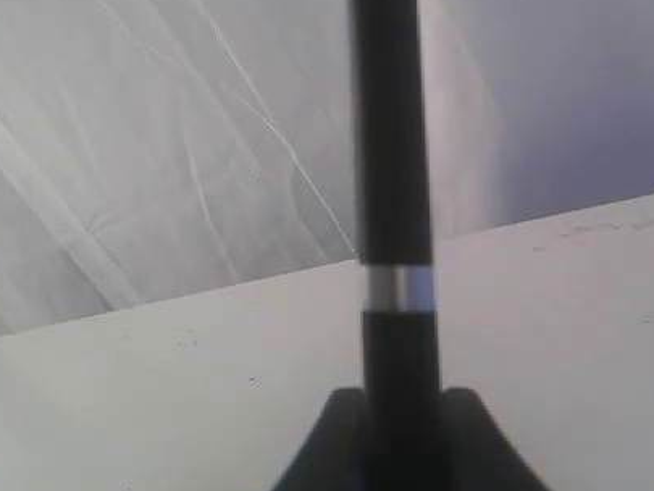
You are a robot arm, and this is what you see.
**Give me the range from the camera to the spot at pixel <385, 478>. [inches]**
The camera is 4.0 in from the spot at pixel <385, 478>.

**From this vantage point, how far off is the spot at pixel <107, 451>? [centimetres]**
Close to 61.8 cm.

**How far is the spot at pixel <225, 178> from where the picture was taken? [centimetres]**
Approximately 82.7 cm.

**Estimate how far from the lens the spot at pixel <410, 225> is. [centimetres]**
Maybe 10.2 cm.

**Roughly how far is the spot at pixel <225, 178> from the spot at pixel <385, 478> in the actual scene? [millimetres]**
Close to 740 mm.

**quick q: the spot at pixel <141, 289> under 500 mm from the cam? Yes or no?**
No.

